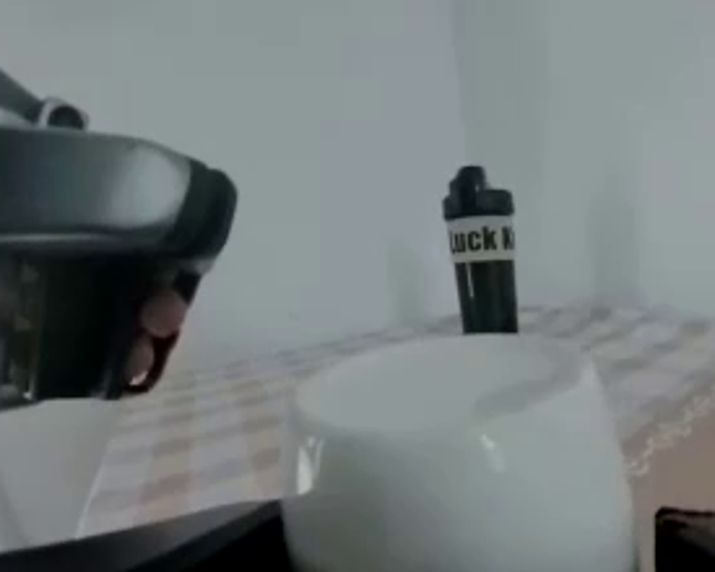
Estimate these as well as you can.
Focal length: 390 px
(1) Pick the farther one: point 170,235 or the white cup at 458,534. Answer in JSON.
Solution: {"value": "point 170,235"}
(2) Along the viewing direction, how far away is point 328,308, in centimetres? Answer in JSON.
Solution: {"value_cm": 70.3}
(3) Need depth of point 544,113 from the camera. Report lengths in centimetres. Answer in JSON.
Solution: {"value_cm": 58.3}
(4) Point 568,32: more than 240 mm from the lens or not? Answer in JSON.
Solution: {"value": true}
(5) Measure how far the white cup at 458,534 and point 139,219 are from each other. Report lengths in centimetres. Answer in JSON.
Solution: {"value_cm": 9.8}
